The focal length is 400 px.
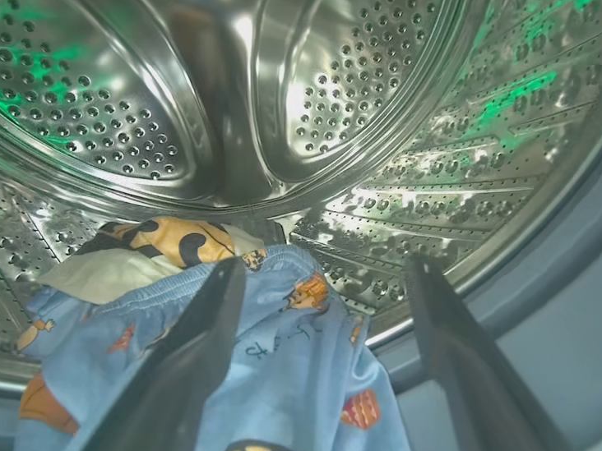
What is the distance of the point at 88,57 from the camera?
33.4 centimetres

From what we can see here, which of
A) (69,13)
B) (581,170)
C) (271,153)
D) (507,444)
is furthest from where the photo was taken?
(271,153)

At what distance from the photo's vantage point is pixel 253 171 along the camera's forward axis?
0.420 m

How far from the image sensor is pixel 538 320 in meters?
0.141

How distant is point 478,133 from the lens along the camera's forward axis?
322mm

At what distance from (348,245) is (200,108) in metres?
0.185

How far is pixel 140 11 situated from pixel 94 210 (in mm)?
183

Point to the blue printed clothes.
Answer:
(295, 401)

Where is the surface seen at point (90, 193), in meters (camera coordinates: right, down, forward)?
(-0.199, -0.031, 0.395)

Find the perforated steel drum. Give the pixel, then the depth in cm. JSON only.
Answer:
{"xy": [56, 71], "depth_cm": 33.8}

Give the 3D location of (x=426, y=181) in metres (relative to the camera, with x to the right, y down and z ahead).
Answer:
(0.113, -0.039, 0.359)

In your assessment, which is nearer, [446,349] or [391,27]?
[446,349]

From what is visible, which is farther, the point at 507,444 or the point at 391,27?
the point at 391,27

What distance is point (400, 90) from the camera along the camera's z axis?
0.378 m

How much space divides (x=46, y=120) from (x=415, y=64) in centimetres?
33.5

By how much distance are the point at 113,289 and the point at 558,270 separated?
216mm

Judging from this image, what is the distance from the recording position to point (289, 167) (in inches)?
16.68

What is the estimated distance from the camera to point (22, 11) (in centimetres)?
30.6

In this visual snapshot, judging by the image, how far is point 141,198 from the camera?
0.414 meters
